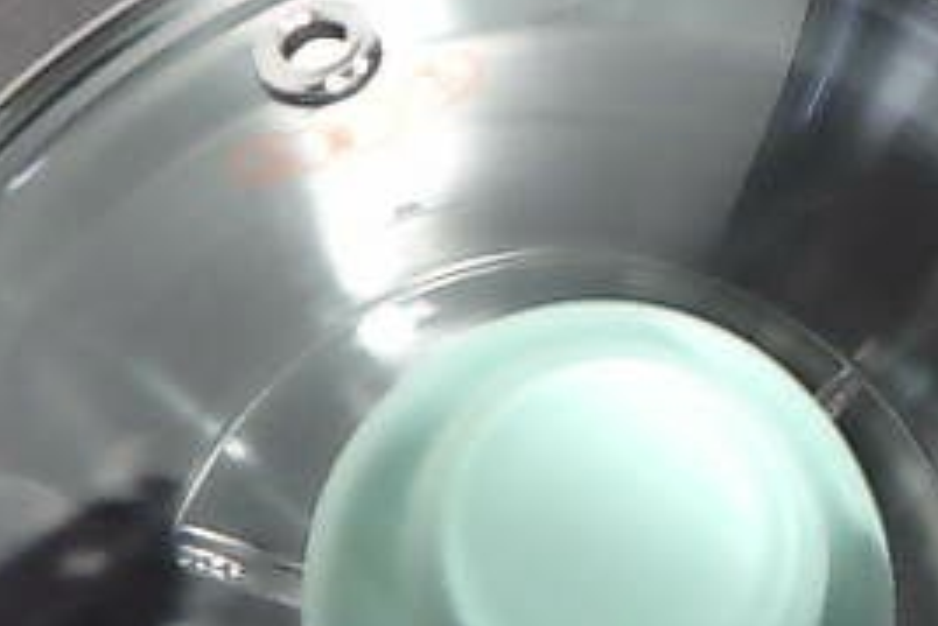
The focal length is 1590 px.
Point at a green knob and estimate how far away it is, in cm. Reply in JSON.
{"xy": [603, 606], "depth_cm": 11.2}
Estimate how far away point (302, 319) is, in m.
0.177
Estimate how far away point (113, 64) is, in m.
0.167
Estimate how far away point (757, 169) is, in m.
0.180
